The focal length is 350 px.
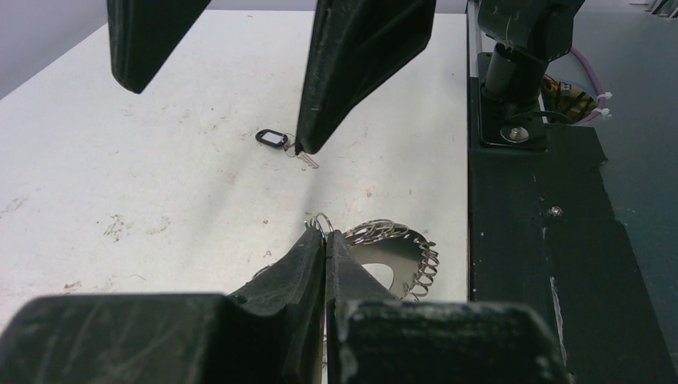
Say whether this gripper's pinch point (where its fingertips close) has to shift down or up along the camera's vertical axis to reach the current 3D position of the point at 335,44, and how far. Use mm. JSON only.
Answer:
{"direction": "up", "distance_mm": 68}

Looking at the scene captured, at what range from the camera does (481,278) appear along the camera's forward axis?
0.957 feet

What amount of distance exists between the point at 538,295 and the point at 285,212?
0.780 feet

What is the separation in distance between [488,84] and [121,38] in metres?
0.400

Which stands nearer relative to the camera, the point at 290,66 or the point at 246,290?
the point at 246,290

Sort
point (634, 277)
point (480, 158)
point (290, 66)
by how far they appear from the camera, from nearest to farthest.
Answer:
point (634, 277)
point (480, 158)
point (290, 66)

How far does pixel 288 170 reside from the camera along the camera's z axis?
1.284 ft

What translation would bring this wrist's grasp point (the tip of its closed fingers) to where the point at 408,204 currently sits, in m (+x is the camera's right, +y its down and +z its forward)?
(0.077, -0.009, 0.200)

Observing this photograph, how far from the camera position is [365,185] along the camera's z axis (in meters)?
0.370

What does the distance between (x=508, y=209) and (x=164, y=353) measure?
0.353m

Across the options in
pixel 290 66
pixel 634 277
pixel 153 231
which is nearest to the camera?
pixel 634 277

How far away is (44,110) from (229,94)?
28.4 centimetres

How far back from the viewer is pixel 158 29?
0.514 feet

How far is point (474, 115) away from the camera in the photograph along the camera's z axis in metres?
0.425

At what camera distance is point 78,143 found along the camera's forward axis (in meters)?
0.454

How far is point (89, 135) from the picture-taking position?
463 millimetres

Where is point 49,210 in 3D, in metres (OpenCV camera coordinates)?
(-0.320, 0.015, 0.381)

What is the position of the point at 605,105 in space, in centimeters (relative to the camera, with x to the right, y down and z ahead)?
(32.9, -11.1, 41.8)

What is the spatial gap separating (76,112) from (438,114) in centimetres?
51.6

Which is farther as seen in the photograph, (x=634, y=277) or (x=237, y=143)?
(x=237, y=143)

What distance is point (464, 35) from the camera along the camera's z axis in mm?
557

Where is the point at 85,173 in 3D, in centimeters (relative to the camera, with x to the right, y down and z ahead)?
(-30.7, -2.8, 41.7)

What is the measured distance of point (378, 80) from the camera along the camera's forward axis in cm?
14.9

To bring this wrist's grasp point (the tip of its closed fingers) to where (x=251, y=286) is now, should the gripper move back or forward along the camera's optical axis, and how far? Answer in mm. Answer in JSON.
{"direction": "back", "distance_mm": 64}

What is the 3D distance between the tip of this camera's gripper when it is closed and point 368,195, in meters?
0.215

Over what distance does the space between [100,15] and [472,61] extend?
750 millimetres

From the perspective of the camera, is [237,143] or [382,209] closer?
[382,209]
